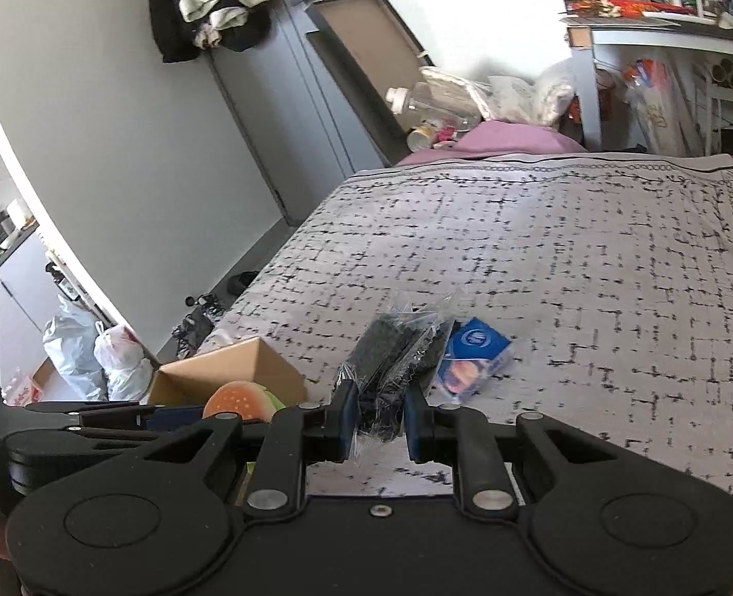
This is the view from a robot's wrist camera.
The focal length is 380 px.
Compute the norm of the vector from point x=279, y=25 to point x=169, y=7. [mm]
434
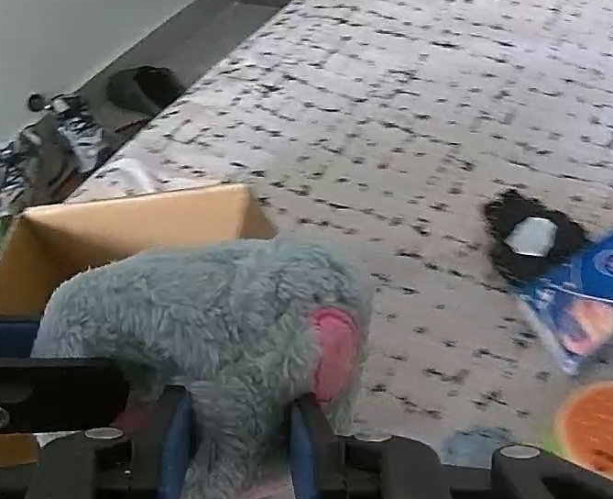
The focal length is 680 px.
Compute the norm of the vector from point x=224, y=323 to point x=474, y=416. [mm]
226
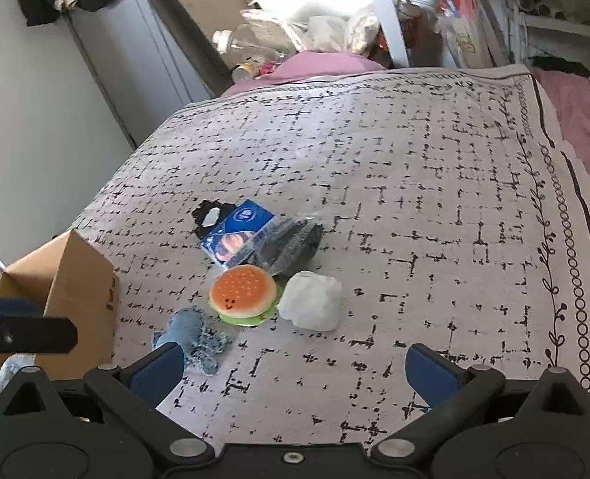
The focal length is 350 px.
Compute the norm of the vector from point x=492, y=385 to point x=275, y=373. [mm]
200
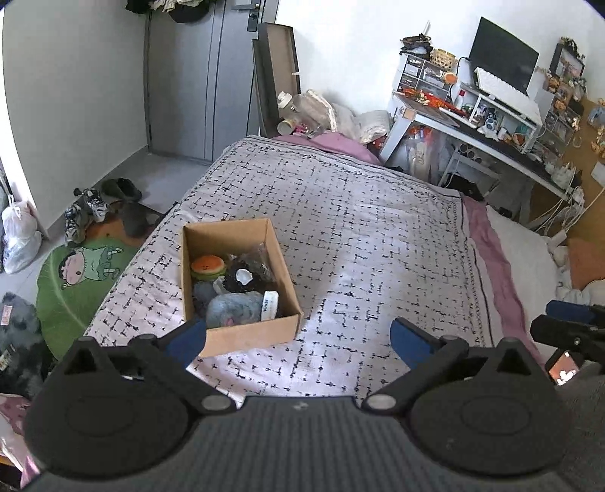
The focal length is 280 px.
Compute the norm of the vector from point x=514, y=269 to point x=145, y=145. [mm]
2025
